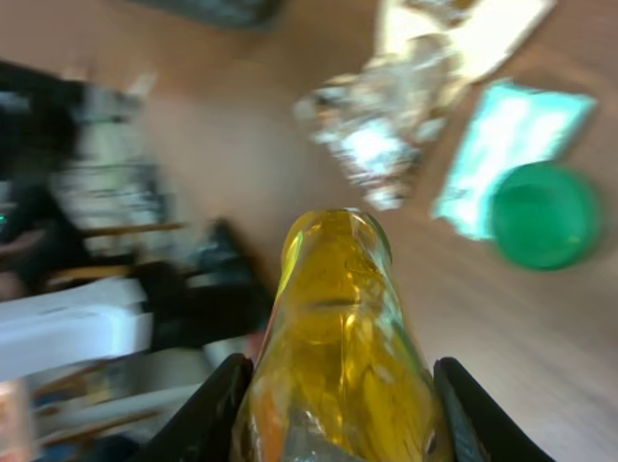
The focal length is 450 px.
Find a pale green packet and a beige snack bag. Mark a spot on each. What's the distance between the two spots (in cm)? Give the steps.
Pale green packet: at (529, 120), depth ≈ 32.4 cm
Beige snack bag: at (459, 17), depth ≈ 36.0 cm
Gap in the image plane ≈ 10.1 cm
Depth gap = 36.0 - 32.4 = 3.6 cm
Distance = √(gap in the image plane² + depth gap²) = √(10.1² + 3.6²) = 10.7 cm
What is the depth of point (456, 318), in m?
0.384
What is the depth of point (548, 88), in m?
0.346
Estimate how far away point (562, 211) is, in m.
0.252
